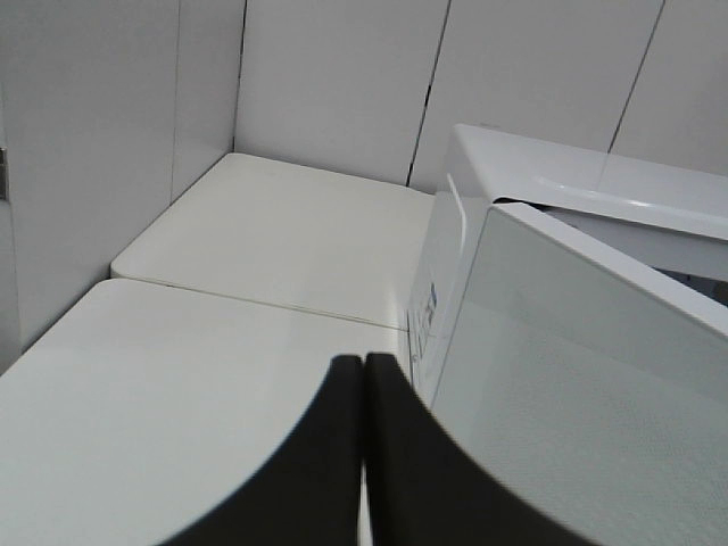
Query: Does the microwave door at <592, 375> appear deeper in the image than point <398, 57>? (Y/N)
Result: N
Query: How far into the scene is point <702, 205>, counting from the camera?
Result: 396mm
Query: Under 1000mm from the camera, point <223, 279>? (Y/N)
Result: Y
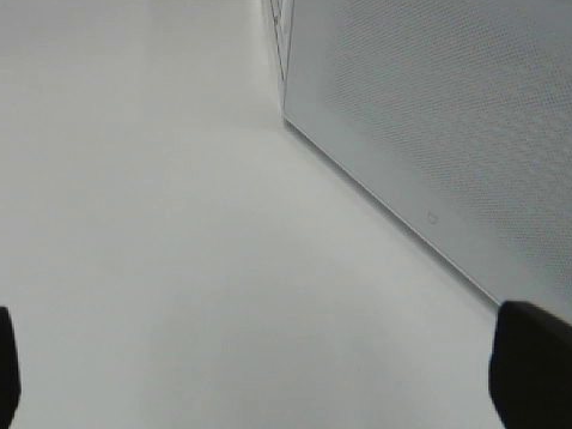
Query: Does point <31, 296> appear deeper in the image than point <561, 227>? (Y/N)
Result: Y
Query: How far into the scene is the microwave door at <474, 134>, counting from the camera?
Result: 323mm
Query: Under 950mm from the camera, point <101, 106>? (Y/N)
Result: Y
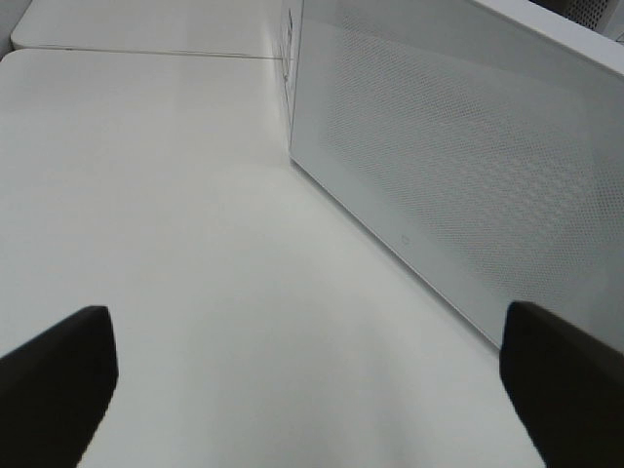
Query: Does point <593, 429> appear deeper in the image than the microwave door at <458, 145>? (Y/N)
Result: N
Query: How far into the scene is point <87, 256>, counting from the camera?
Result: 392mm
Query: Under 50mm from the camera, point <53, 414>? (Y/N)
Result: N
